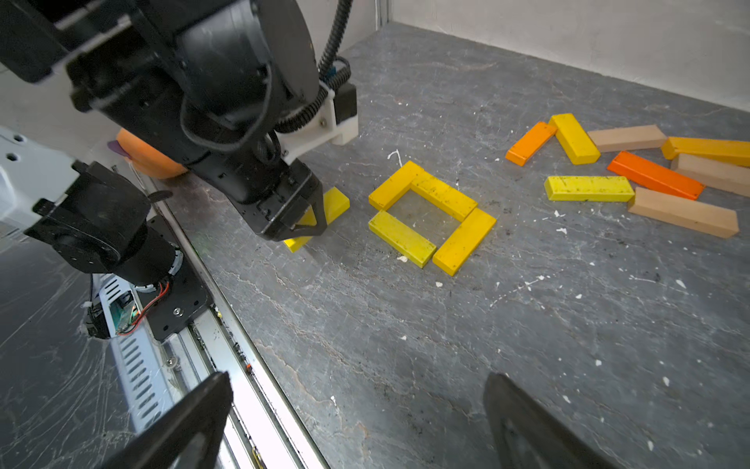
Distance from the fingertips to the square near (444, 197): 300 millimetres.
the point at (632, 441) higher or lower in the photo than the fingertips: Lower.
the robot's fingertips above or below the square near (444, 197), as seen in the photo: Below.
